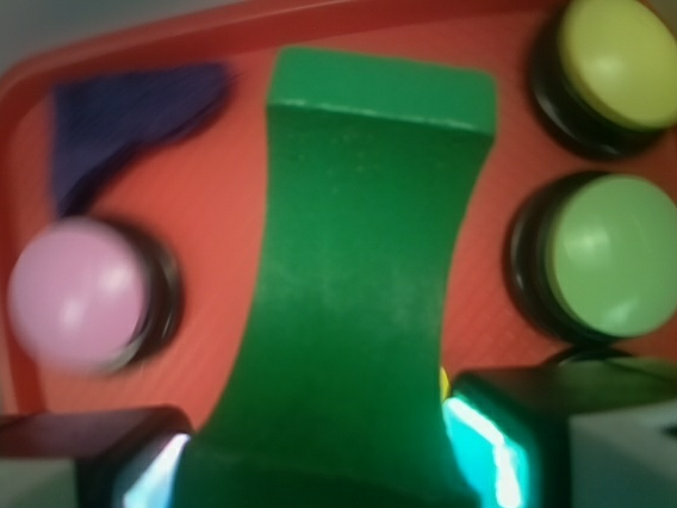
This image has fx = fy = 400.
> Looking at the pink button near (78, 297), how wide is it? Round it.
I'd estimate 8 cm.
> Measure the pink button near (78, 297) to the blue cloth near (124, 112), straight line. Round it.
I get 10 cm.
